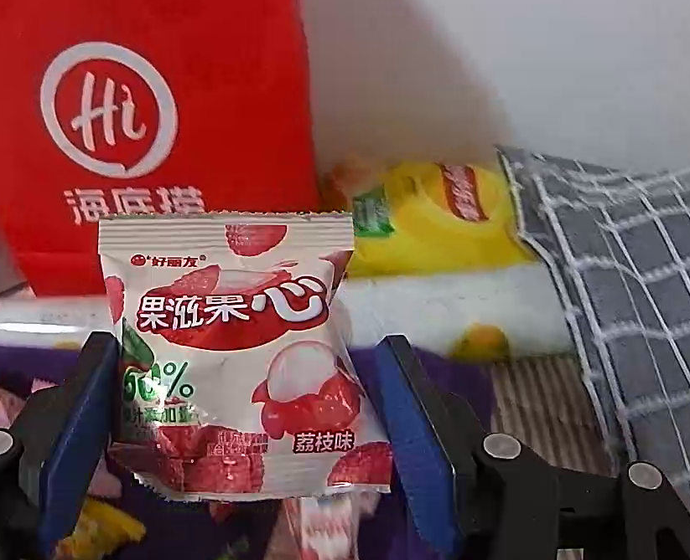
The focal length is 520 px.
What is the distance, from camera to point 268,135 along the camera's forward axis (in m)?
0.26

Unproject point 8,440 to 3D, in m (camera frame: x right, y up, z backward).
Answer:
(-0.051, -0.028, -0.066)

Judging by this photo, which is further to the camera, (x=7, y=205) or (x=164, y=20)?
(x=7, y=205)

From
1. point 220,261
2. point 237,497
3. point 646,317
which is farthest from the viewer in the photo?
point 646,317

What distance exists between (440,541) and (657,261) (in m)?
0.31

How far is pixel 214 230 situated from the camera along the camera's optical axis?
0.413 feet

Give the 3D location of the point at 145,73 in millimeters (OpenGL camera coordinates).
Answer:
(-100, 105, -233)

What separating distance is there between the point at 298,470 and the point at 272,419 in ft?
0.04

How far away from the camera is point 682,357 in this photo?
0.26 meters

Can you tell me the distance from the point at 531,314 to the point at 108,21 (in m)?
0.29

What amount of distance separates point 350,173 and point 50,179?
0.21m

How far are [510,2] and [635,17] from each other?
12.3 cm

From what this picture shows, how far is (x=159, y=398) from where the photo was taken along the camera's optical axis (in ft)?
0.32

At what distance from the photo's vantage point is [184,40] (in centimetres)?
22.2

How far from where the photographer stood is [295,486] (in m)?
0.10

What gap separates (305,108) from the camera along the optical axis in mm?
253

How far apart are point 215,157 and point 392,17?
18.2 cm

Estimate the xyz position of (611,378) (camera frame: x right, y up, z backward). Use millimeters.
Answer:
(137, -53, -236)

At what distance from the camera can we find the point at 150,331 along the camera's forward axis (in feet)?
0.34

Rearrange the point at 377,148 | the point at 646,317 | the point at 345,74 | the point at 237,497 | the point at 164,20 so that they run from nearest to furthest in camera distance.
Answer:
the point at 237,497 < the point at 164,20 < the point at 646,317 < the point at 345,74 < the point at 377,148

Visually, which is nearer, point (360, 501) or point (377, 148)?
point (360, 501)

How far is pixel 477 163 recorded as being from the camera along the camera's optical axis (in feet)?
1.38
